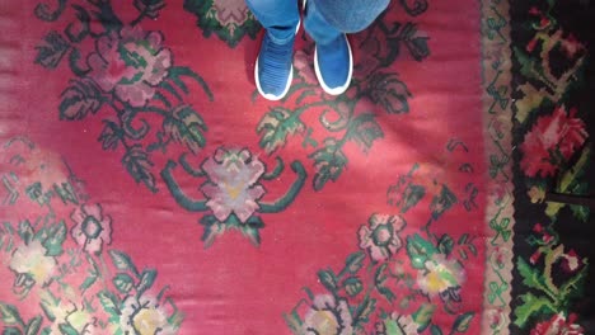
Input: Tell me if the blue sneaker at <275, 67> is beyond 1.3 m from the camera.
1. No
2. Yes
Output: 2
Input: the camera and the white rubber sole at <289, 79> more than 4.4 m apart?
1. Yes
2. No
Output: 2
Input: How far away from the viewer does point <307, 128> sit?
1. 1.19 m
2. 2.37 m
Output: 2
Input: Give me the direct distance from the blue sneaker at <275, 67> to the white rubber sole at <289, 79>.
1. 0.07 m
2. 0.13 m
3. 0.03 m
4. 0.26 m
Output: 1
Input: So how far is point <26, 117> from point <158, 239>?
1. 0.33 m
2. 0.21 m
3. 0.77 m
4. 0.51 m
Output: 4
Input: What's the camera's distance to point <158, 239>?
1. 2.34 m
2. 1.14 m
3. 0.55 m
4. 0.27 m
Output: 1
